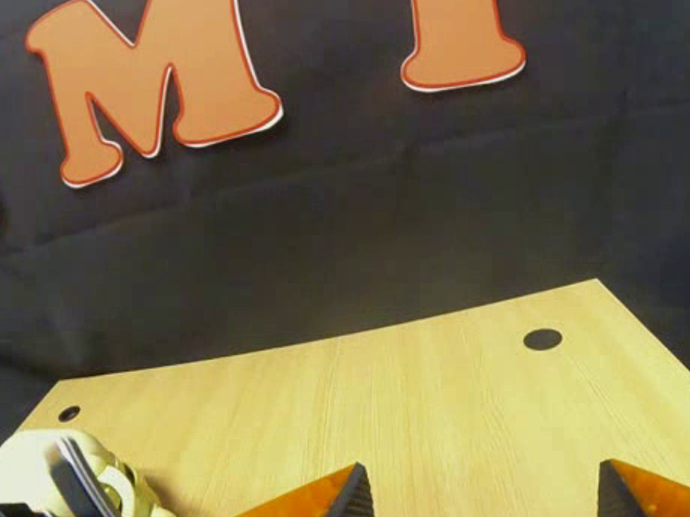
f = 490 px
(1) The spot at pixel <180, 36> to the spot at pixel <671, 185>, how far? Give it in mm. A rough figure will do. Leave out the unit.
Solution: 769
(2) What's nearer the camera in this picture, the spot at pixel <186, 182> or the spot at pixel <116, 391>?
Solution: spot at pixel <186, 182>
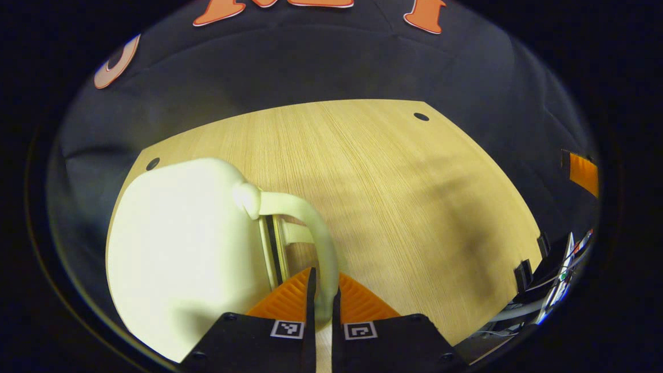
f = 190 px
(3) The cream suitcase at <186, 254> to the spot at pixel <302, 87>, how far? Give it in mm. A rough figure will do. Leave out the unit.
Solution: 518
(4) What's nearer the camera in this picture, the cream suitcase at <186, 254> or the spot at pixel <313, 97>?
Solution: cream suitcase at <186, 254>
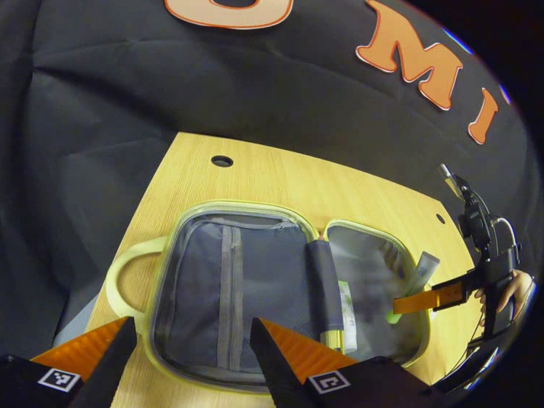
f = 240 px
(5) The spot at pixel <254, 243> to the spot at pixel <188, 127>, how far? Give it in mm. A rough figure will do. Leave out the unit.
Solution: 439
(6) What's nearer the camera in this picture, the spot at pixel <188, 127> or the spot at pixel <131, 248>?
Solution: spot at pixel <131, 248>
